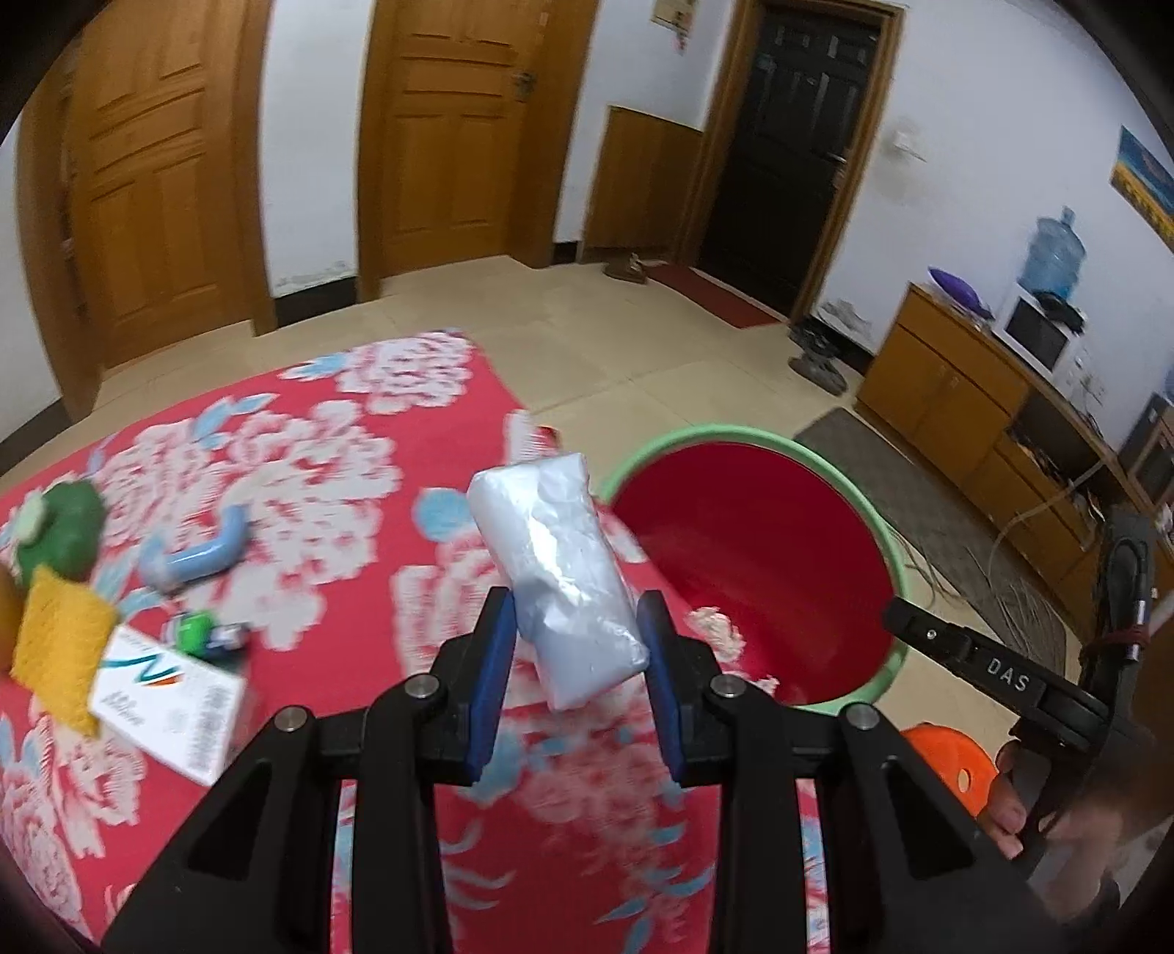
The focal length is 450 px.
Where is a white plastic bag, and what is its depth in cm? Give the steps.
Location: (536, 518)
Edge pixels: (514, 594), (614, 560)
Span in pixels = sqrt((614 - 514)**2 + (594 - 560)**2) = 106 px
Physical span ~ 2.8 cm
Distance from the camera = focal length * physical span / span in pixels = 450 * 2.8 / 106 = 11.9 cm
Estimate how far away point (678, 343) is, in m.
1.673
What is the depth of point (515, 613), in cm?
11.5
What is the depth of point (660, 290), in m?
2.110
